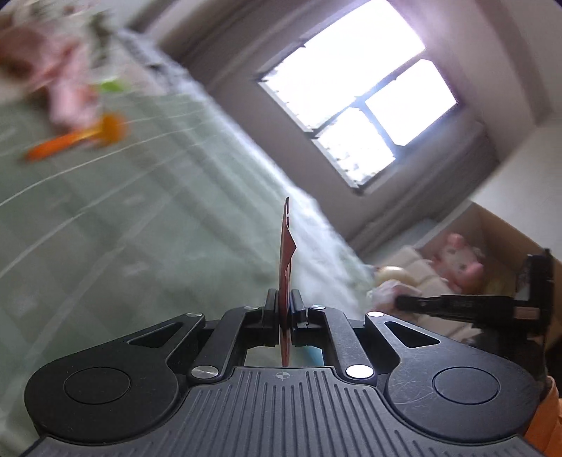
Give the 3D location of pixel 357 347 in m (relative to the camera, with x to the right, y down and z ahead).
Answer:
(0.023, 0.035, 0.072)

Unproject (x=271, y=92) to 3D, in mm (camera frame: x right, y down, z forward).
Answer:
(-85, -1141, 1929)

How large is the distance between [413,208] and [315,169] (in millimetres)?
961

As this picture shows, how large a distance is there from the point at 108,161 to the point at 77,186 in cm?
7.9

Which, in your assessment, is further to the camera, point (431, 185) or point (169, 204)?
point (431, 185)

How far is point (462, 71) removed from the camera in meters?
1.608

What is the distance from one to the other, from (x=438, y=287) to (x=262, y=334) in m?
1.340

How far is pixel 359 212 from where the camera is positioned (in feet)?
7.650

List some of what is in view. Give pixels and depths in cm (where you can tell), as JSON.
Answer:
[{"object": "barred window", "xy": [354, 94]}, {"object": "pink toy", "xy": [456, 256], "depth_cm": 140.9}, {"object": "cardboard box", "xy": [506, 231], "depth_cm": 115.3}, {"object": "thin red packet", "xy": [286, 260]}]

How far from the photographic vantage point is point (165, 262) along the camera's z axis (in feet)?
0.803

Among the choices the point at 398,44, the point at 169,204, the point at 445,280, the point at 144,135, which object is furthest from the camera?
the point at 398,44

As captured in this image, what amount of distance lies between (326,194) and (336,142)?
18.39 inches

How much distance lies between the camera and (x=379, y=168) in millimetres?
2257

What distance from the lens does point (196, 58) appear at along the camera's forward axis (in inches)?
63.77

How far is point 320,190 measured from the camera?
7.369 feet

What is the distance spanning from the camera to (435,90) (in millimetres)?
1924

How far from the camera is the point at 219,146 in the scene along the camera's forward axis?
69.5 centimetres

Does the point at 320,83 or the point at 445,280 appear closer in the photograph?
the point at 445,280
